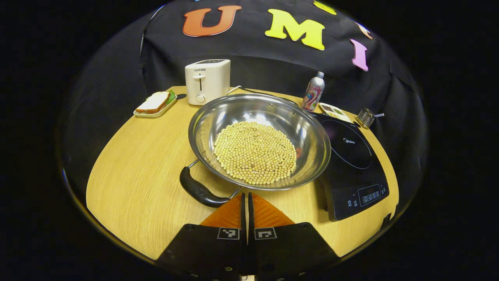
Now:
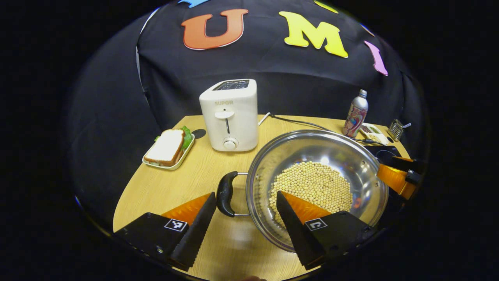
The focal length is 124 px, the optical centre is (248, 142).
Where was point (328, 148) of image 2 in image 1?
[273, 107]
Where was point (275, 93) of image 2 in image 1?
[249, 73]
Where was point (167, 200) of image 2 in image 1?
[145, 138]
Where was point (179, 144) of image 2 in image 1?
[164, 100]
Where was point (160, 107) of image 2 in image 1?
[152, 79]
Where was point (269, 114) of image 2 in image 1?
[239, 87]
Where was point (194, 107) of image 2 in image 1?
[180, 79]
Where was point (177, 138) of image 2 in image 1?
[163, 96]
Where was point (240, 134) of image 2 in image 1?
[209, 92]
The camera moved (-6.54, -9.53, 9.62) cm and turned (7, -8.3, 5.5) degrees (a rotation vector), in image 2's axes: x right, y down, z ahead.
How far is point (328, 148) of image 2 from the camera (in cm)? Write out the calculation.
Match in image 1: (273, 107)
Lens distortion: too large to triangulate
Depth ≈ 23.4 cm
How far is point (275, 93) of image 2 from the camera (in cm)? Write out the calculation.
Match in image 1: (249, 73)
Lens distortion: too large to triangulate
Depth ≈ 49.2 cm
